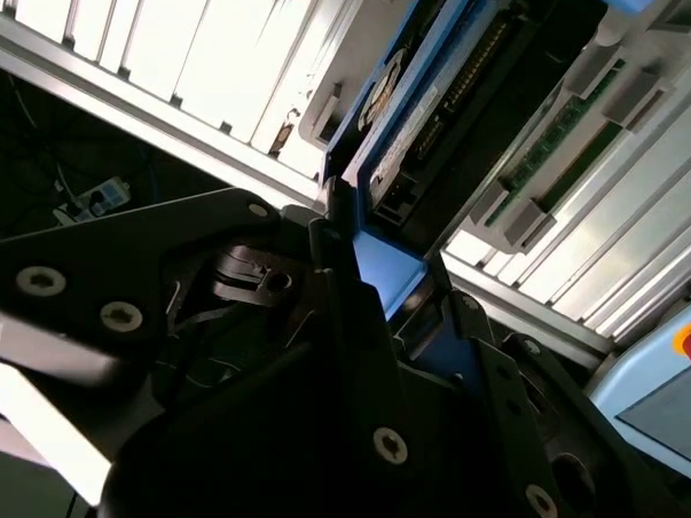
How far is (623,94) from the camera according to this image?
309 mm

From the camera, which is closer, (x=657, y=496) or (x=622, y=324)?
(x=657, y=496)

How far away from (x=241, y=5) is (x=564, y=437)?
12.19 inches

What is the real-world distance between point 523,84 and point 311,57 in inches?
9.16

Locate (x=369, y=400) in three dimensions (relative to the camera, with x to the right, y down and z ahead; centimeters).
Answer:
(0.4, 2.2, 7.1)

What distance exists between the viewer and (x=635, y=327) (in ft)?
1.394

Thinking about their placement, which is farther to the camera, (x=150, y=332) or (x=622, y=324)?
(x=622, y=324)

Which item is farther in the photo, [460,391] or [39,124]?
[39,124]

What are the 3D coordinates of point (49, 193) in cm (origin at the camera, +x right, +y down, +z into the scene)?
(-83.8, -18.7, 126.2)

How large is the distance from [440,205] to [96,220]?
0.282 feet

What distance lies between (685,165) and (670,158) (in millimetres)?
14

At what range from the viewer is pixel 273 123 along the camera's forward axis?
1.106ft

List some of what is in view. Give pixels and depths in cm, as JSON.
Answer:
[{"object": "disk", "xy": [416, 104], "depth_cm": 13.6}]

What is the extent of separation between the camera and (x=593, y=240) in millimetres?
381

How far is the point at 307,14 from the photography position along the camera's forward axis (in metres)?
0.299

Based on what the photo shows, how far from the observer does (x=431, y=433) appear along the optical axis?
0.264 feet

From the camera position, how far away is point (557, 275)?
400 mm

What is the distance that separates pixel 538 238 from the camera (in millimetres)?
348
